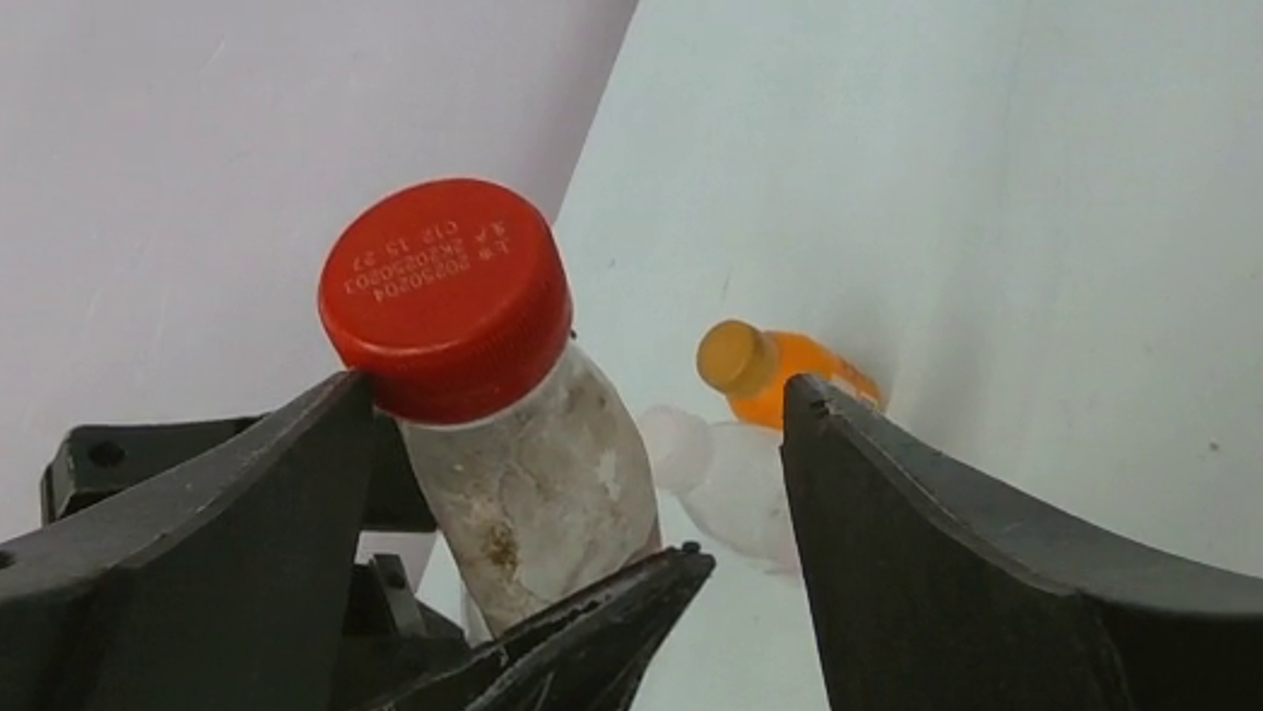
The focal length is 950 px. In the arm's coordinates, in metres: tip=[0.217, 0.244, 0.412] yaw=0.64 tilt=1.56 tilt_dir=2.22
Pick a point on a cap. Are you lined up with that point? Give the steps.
Cap: at (447, 297)
Spot straight below the gripper: (574, 396)
Gap right in the image ≈ -0.004 m
Gap up in the image ≈ 0.010 m
Image right, in the arm's axes = (cos(yaw), sin(yaw)) = (cos(0.64), sin(0.64)) = (0.802, 0.597)
Image up, in the arm's axes = (-sin(yaw), cos(yaw)) = (-0.597, 0.802)
Move = gap right * image right + gap up * image up = -0.004 * (0.802, 0.597) + 0.010 * (-0.597, 0.802) = (-0.009, 0.006) m
Target = tip + move = (0.217, 0.244) + (-0.009, 0.006) = (0.208, 0.250) m
Length of the move = sqrt((-0.009)^2 + 0.006^2) = 0.011 m
Lined up (within 0.02 m)? 0.011 < 0.02, so yes
